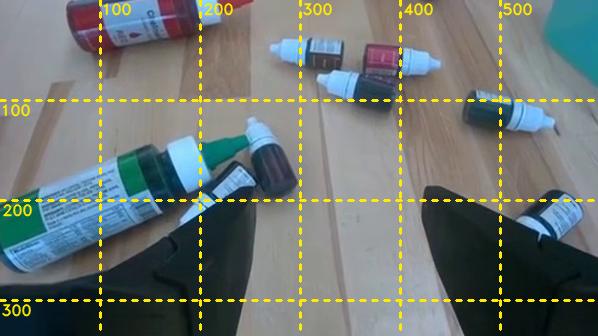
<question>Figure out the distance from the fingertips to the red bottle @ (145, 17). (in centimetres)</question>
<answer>21.1 centimetres</answer>
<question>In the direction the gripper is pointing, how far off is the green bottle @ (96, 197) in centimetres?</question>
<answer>6.0 centimetres</answer>
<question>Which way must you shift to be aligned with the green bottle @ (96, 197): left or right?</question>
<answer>left</answer>
